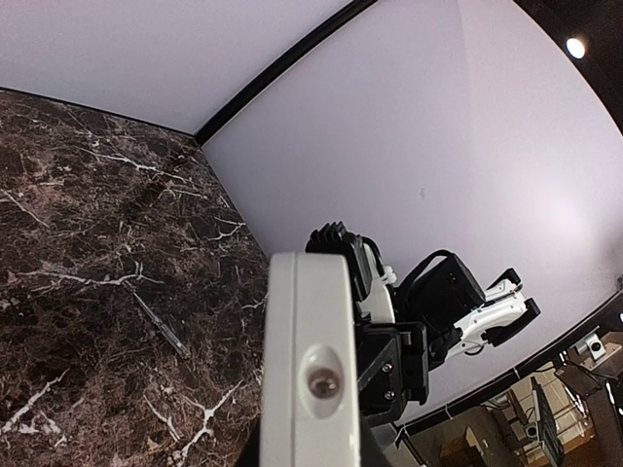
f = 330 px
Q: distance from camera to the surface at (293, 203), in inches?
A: 34.1 in
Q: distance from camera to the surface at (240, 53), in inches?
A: 28.8 in
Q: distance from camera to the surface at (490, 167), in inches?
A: 26.9 in
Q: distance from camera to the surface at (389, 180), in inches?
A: 30.5 in
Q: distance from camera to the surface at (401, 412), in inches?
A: 8.1 in
